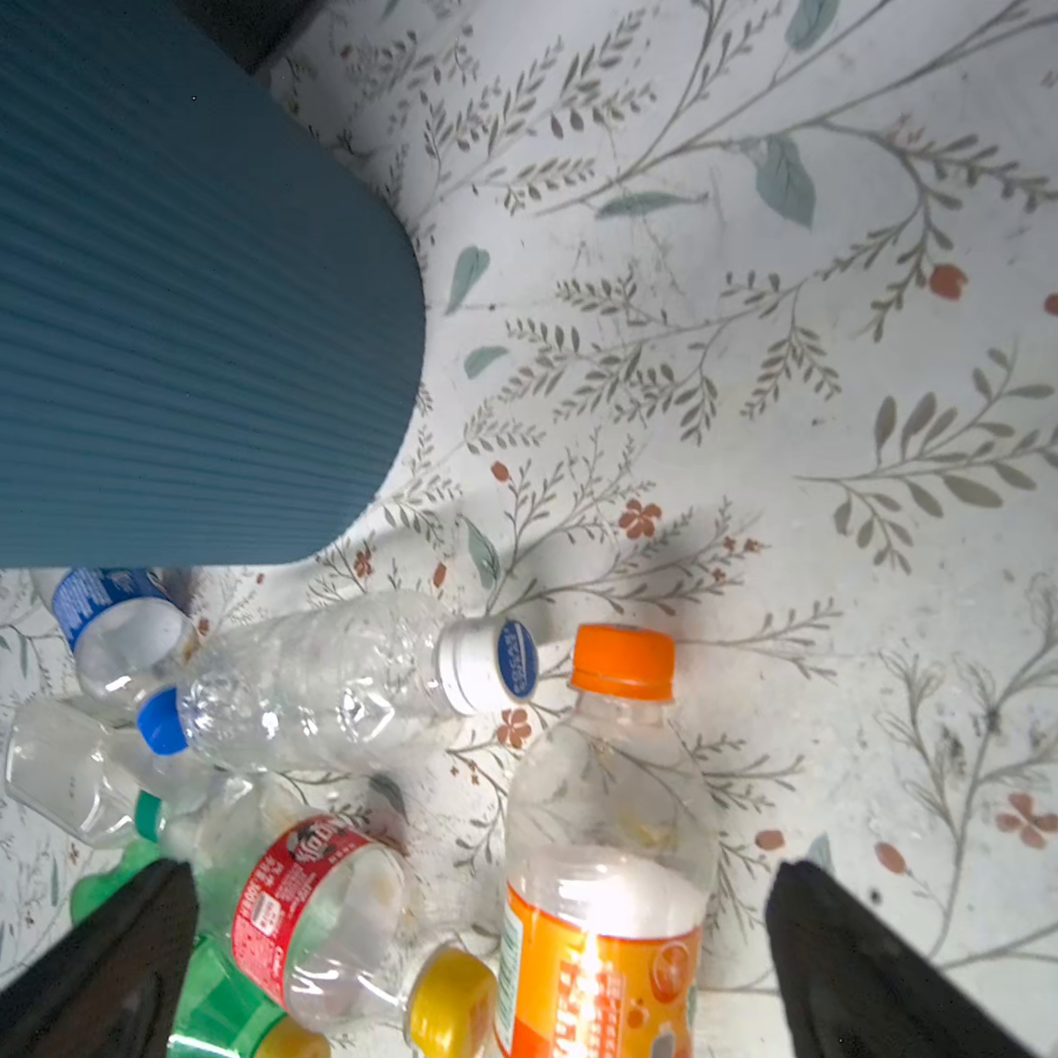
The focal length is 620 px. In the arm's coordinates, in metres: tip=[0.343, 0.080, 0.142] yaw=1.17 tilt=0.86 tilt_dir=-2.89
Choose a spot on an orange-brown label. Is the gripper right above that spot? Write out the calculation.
Orange-brown label: pixel (592, 994)
Going straight down, the gripper lands at: (696, 777)
Error right in the image ~ -0.019 m
Error up in the image ~ -0.046 m
Image right, in the arm's axes = (cos(yaw), sin(yaw)) = (cos(1.17), sin(1.17)) = (0.390, 0.921)
Image up, in the arm's axes = (-sin(yaw), cos(yaw)) = (-0.921, 0.390)
Move = error right * image right + error up * image up = -0.019 * (0.390, 0.921) + (-0.046) * (-0.921, 0.390) = (0.035, -0.035) m
Goal = tip + move = (0.343, 0.080) + (0.035, -0.035) = (0.378, 0.045) m
Distance to move = sqrt(0.035**2 + (-0.035)**2) = 0.049 m
Lined up (within 0.02 m)? 0.049 >= 0.02, so no
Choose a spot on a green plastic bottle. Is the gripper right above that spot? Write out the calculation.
Green plastic bottle: pixel (234, 1036)
Going straight down, the gripper lands at: (696, 777)
Error right in the image ~ -0.191 m
Error up in the image ~ -0.110 m
Image right, in the arm's axes = (cos(yaw), sin(yaw)) = (cos(1.17), sin(1.17)) = (0.390, 0.921)
Image up, in the arm's axes = (-sin(yaw), cos(yaw)) = (-0.921, 0.390)
Move = error right * image right + error up * image up = -0.191 * (0.390, 0.921) + (-0.110) * (-0.921, 0.390) = (0.027, -0.219) m
Goal = tip + move = (0.343, 0.080) + (0.027, -0.219) = (0.370, -0.139) m
Distance to move = sqrt(0.027**2 + (-0.219)**2) = 0.221 m
Lined up (within 0.02 m)? 0.221 >= 0.02, so no
